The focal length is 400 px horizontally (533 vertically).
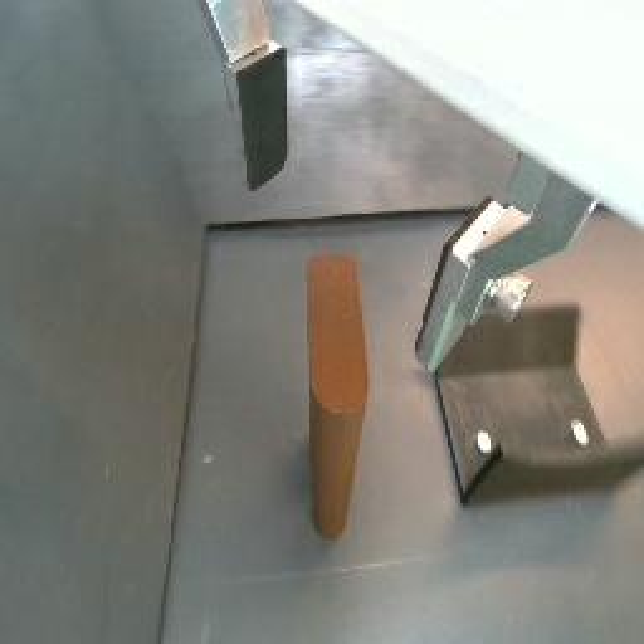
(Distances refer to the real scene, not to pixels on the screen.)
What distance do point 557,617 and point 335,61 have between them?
1.276 feet

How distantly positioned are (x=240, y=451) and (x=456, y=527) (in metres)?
0.165

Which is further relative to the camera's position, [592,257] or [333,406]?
[592,257]

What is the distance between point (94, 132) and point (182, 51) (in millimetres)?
111

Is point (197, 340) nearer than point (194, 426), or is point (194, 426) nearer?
point (194, 426)

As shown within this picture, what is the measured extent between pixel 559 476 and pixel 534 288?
0.163 m

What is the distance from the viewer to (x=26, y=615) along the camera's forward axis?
7.79 inches

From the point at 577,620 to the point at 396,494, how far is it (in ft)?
0.417

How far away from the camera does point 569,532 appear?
0.279m

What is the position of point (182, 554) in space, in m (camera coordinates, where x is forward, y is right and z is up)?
(0.272, -0.092, -0.120)

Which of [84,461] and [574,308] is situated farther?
[574,308]

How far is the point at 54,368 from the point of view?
0.244 meters

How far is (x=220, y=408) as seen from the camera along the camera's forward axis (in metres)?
0.321

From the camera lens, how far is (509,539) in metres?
0.277

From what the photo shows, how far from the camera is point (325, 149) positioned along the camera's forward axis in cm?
39.7

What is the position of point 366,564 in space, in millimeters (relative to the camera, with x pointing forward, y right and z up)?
(270, 35, -124)

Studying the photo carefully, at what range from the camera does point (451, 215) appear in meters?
0.421

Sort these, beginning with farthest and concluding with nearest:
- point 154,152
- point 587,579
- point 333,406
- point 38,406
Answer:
point 154,152 → point 587,579 → point 38,406 → point 333,406

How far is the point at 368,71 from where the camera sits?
38.9cm

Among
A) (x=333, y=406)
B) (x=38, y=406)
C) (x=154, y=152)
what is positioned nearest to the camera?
(x=333, y=406)

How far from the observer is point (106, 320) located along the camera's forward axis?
0.283 m

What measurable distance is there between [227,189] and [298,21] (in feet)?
0.462

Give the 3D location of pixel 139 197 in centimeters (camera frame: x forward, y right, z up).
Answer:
(34.4, -15.3, 8.4)
